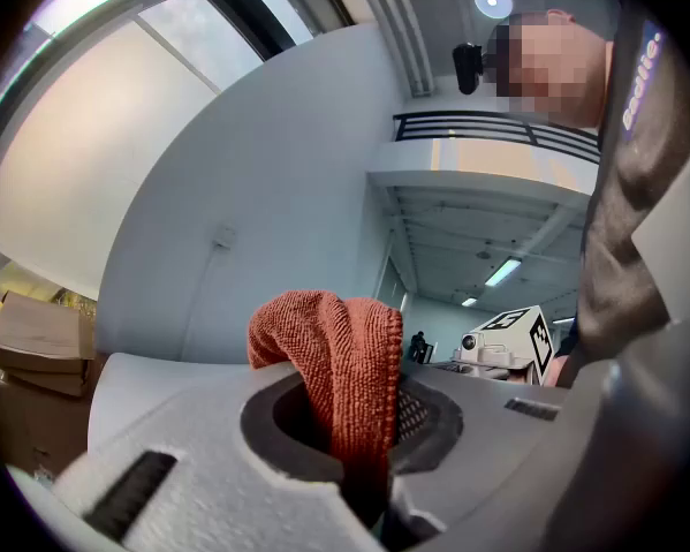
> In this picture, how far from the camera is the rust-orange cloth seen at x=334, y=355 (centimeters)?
7.7
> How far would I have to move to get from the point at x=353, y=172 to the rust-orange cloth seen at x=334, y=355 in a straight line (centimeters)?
149.8
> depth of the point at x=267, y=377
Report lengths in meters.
0.072
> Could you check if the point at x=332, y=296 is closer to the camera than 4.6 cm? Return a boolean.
False
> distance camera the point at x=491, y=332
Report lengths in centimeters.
16.2
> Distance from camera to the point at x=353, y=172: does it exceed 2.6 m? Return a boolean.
False
